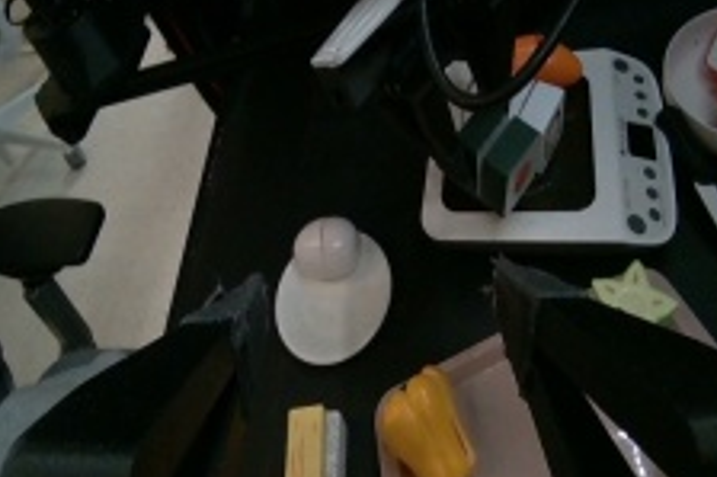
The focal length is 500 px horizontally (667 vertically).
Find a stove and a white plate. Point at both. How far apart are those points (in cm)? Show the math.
Stove: at (622, 148), depth ≈ 40.4 cm
White plate: at (347, 308), depth ≈ 41.5 cm
Gap across the image ≈ 24.3 cm
Depth gap = 41.5 - 40.4 = 1.1 cm
Total distance = √(gap across the image² + depth gap²) = √(24.3² + 1.1²) = 24.3 cm
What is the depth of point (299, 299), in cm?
43.0
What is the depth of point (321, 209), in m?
0.486
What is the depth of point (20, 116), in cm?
175.8
